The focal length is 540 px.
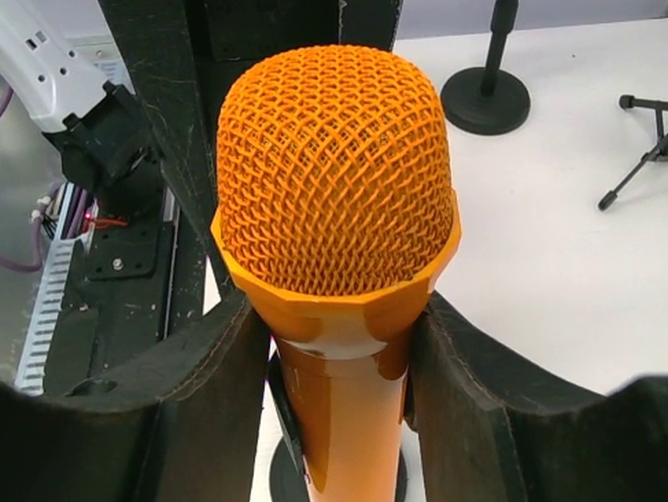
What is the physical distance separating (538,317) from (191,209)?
404 mm

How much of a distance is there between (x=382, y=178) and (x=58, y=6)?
2.635ft

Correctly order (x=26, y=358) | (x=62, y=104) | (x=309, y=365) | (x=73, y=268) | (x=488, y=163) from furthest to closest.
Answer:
(x=488, y=163)
(x=73, y=268)
(x=26, y=358)
(x=62, y=104)
(x=309, y=365)

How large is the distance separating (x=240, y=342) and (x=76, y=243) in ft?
1.725

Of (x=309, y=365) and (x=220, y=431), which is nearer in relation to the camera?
(x=220, y=431)

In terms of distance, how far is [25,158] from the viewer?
656 mm

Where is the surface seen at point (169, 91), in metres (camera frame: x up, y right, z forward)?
(0.048, -0.050, 0.161)

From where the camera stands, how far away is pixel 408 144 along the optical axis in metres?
0.087

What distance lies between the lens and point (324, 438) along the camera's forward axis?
0.480 ft

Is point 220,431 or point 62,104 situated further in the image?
point 62,104

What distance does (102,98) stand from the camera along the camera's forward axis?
0.474 metres

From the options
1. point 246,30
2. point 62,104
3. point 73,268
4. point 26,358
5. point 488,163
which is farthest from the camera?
point 488,163

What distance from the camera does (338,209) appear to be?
88 millimetres

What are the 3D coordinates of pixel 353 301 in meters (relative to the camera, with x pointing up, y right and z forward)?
(-0.009, 0.003, 0.094)

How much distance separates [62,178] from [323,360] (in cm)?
61.6

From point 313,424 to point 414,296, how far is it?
59 millimetres

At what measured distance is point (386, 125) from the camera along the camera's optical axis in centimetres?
8.6

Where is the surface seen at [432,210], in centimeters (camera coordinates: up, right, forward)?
(0.7, 1.8, 9.5)

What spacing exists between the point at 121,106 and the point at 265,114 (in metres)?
0.453

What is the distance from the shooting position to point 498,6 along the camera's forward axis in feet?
1.768

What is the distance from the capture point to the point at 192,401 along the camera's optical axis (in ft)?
0.246

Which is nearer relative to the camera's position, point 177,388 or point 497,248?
point 177,388

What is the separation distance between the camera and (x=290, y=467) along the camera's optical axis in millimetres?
438
